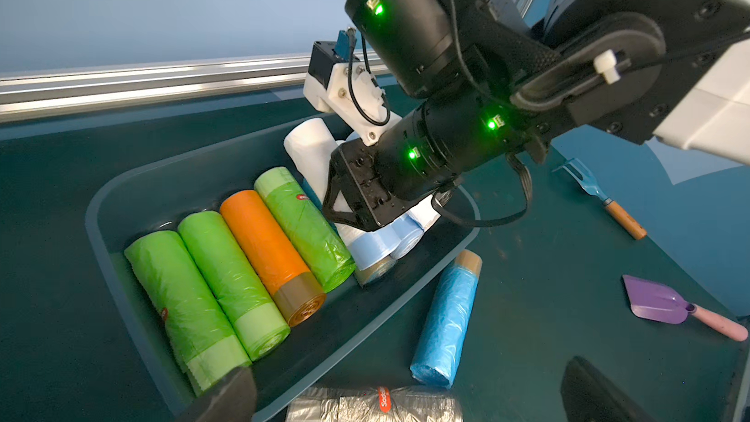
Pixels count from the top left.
Question: After img = np.fliplr(img), which side of the blue roll at 439,350 is the orange roll at 283,272 on, left or right?
Answer: right

Question: Which way, right or left in the image, would the blue roll at 439,350 be shoved if the orange roll at 283,272 were pushed straight into it?
Answer: right

